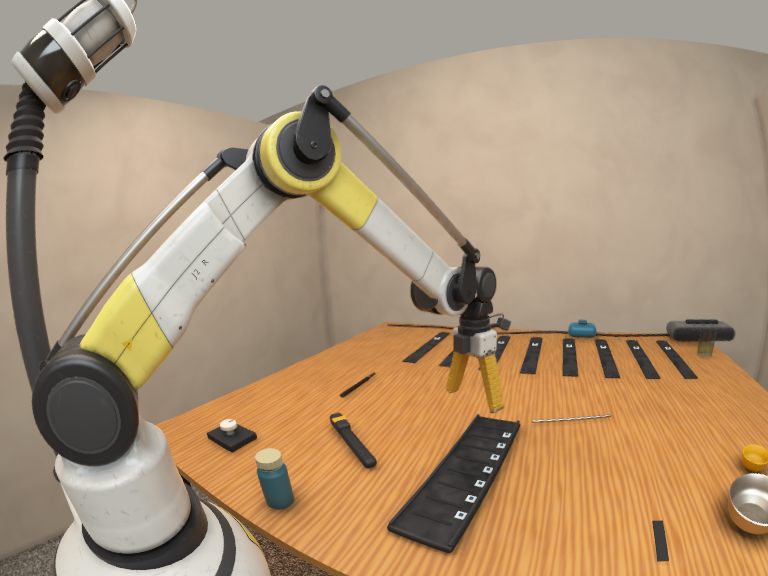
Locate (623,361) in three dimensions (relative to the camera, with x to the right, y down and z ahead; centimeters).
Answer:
(103.9, 31.9, 119.2)

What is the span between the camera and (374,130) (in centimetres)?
239.0

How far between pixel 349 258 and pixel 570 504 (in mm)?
2340

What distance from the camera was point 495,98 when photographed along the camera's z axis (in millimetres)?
1922

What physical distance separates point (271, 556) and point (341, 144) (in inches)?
107.95

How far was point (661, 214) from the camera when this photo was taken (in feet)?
5.02

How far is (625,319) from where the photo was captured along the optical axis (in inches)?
68.32

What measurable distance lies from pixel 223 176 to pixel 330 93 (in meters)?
1.88

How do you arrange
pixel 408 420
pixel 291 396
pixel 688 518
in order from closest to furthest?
1. pixel 688 518
2. pixel 408 420
3. pixel 291 396

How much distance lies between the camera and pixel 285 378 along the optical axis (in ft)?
4.48

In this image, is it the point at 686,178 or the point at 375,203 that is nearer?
the point at 375,203

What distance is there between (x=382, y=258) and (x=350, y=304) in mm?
484

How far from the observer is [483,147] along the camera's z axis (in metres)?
2.03

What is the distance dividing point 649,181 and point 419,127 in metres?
1.59

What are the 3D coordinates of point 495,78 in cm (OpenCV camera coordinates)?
(74.9, -140.7, 189.1)

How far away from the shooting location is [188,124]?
1621mm

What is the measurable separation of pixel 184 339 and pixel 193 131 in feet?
4.05

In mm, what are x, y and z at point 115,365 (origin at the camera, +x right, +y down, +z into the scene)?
(-261, 75, 251)

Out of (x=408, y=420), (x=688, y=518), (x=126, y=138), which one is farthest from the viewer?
(x=126, y=138)

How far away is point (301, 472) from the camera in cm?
73.6

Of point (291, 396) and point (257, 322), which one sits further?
point (257, 322)

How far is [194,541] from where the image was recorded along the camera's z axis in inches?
10.63

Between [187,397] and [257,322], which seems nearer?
[187,397]
